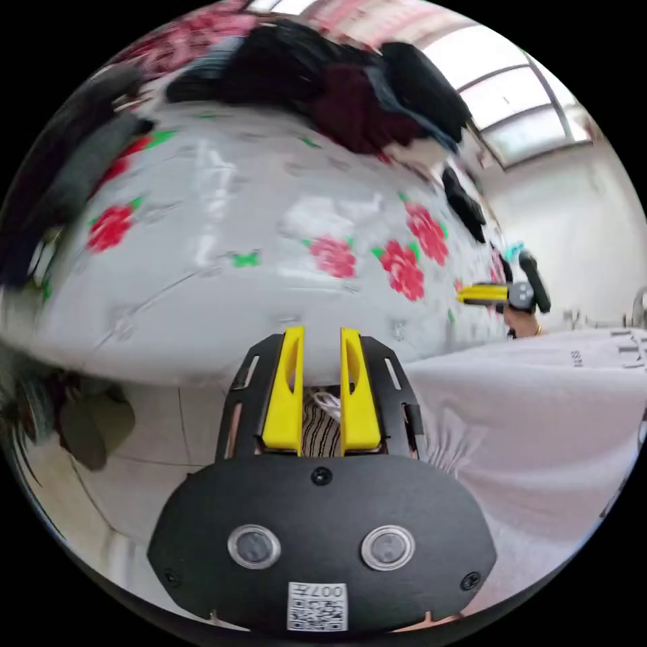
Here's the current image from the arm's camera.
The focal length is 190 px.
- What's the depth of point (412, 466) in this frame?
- Approx. 47 millimetres.
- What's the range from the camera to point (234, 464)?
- Approx. 46 millimetres.
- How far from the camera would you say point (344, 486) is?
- Approx. 43 millimetres.
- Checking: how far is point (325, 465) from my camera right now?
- Approx. 49 millimetres.
